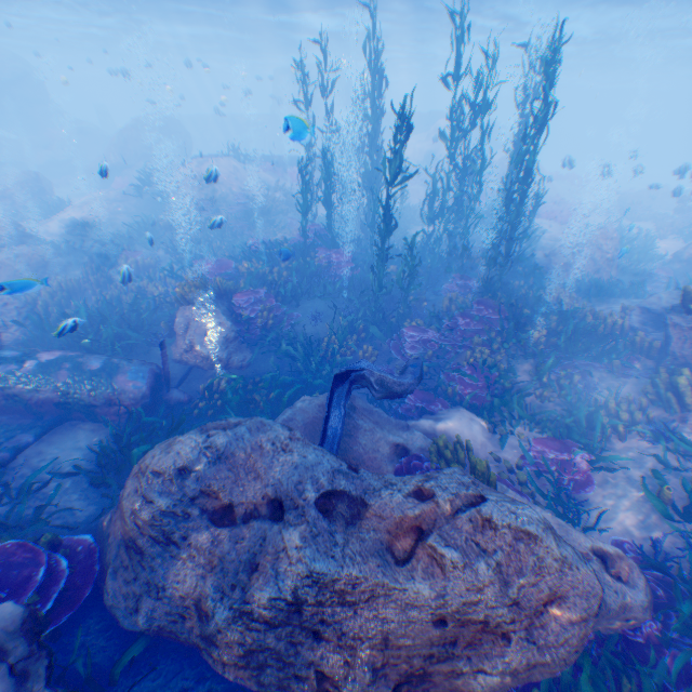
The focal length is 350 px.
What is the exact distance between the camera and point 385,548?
3.78 metres

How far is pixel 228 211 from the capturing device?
62.9 feet

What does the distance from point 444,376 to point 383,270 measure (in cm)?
349

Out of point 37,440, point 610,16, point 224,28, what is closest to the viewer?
point 37,440

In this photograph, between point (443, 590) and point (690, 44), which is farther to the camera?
point (690, 44)

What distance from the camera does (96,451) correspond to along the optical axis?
21.3ft

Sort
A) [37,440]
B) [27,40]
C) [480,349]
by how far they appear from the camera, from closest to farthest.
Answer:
1. [37,440]
2. [480,349]
3. [27,40]

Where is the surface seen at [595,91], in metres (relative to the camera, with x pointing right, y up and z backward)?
(56.95, 58.19, -79.06)

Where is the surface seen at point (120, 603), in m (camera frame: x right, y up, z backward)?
(-2.78, -3.19, -4.27)

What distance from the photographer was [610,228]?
49.6 feet

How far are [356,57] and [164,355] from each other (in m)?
54.2

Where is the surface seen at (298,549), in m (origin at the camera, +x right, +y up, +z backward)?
(-0.52, -2.27, -3.85)

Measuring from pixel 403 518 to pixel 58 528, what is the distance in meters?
5.66

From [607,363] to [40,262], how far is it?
1969 centimetres

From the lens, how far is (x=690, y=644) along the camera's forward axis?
4.61m

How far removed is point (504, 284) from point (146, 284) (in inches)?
504

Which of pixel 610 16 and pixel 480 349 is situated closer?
pixel 480 349

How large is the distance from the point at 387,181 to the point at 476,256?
8560mm

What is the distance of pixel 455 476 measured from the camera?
436 cm

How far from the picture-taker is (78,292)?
495 inches

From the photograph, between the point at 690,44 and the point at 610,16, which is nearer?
the point at 610,16

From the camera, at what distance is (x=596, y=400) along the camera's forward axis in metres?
7.83

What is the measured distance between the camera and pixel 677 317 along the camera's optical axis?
7953mm
